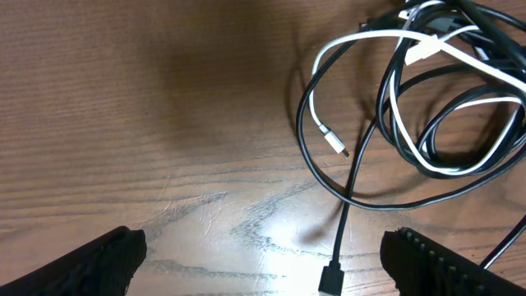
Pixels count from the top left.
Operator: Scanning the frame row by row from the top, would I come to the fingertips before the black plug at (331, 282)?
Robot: yes
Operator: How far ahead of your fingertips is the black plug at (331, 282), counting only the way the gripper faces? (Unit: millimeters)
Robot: ~64 mm
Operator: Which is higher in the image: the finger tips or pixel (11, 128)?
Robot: pixel (11, 128)
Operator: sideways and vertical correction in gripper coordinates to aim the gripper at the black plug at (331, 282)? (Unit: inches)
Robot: right by 2 in; down by 4 in
